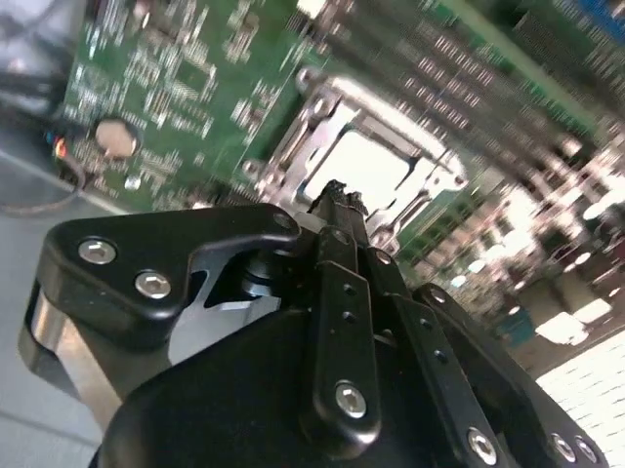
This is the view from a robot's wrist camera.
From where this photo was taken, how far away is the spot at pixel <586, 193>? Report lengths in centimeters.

Looks like 20.1cm.

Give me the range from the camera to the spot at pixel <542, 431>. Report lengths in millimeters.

Estimated at 78mm.

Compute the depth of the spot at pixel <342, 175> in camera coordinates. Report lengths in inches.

7.7in or so.

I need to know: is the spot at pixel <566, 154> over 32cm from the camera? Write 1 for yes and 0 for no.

0

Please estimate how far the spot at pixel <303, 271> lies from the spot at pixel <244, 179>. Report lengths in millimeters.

Somewhere around 112mm.

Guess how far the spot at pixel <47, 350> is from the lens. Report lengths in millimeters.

Approximately 75mm.

